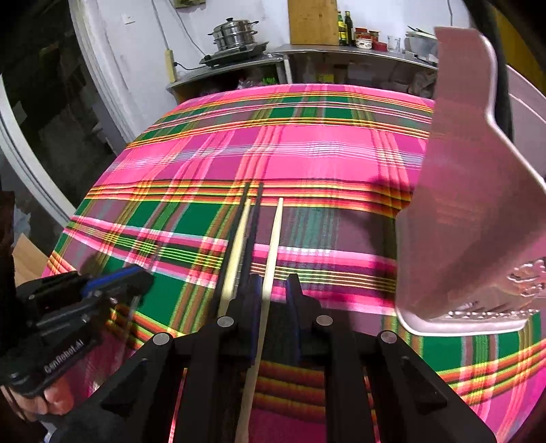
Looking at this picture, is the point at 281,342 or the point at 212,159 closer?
the point at 281,342

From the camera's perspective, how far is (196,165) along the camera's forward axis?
22.7 cm

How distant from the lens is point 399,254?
4.89 inches

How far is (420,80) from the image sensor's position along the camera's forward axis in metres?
0.80

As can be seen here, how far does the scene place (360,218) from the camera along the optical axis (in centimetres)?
14.6

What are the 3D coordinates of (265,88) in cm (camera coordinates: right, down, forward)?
(-1.4, -31.0, 38.9)

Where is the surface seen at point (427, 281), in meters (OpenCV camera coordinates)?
(0.077, 0.026, 0.081)

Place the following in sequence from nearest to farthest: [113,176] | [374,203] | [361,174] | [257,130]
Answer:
[374,203]
[361,174]
[257,130]
[113,176]

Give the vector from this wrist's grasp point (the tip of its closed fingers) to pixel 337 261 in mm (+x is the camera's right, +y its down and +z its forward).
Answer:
(41, -15, 1)

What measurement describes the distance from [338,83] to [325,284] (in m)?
1.42

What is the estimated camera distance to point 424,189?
0.10m

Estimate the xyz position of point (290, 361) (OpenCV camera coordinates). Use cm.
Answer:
(1.0, 7.4, 10.0)

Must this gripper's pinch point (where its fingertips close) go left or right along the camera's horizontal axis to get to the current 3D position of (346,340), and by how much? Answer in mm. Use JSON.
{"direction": "right", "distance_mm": 26}

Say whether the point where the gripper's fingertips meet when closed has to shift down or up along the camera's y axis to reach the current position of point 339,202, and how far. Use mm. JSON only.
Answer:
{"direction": "up", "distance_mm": 57}

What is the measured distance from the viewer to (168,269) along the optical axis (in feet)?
0.50

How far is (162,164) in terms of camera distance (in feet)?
0.83

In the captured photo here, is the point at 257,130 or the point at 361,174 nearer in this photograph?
the point at 361,174

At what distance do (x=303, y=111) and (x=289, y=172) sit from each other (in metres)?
0.14

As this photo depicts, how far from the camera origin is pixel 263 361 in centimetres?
10.2

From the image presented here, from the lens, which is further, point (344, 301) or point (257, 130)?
point (257, 130)

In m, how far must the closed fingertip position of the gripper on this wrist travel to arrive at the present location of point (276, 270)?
0.01

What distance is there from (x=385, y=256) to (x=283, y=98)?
12.70 inches

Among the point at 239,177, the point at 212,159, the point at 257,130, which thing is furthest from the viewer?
the point at 257,130

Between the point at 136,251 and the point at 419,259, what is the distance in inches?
8.84

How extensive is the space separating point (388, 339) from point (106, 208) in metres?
0.33

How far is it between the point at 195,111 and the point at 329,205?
37.5cm

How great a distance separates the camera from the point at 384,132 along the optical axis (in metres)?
0.21
